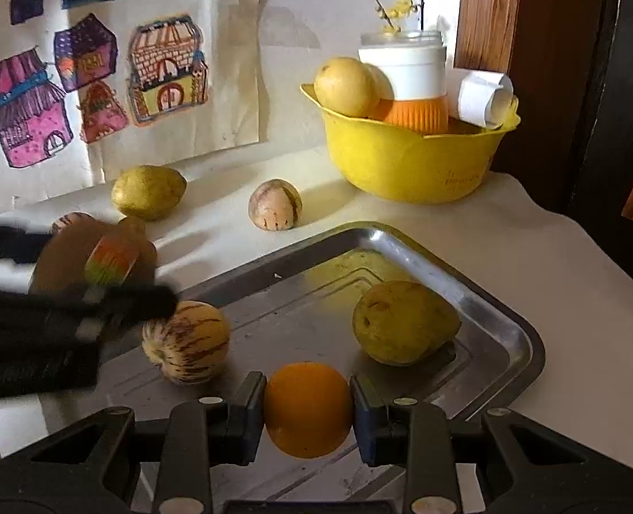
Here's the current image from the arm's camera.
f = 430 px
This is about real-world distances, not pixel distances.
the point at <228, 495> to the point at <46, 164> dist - 345 millimeters
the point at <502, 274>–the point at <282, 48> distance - 322 millimeters
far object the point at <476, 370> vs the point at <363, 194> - The point at <363, 194>
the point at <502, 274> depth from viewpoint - 340 millimeters
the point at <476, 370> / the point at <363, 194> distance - 227 millimeters
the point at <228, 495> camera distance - 203 millimeters
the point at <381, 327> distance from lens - 243 millimeters
